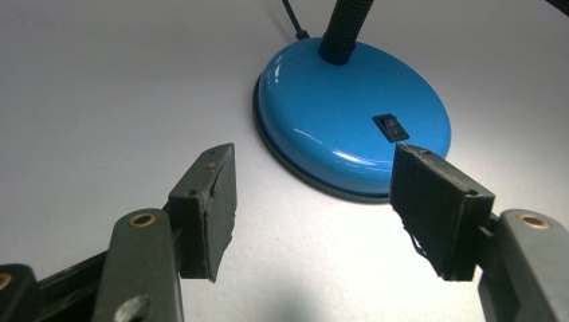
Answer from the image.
Seen from the camera, of the spot at x=218, y=55 and the spot at x=141, y=173 the further one is the spot at x=218, y=55.
The camera sees the small black rocker switch at x=391, y=126 at a depth of 17.8 cm.
The spot at x=290, y=195 and the spot at x=451, y=258 differ in depth, and the closer of them is the spot at x=451, y=258.
The z-distance from the camera to the spot at x=533, y=59 is 33.9 cm.
The spot at x=105, y=79 appears at a camera distance of 19.0 cm.
The depth of the spot at x=252, y=94 is 20.9 cm.
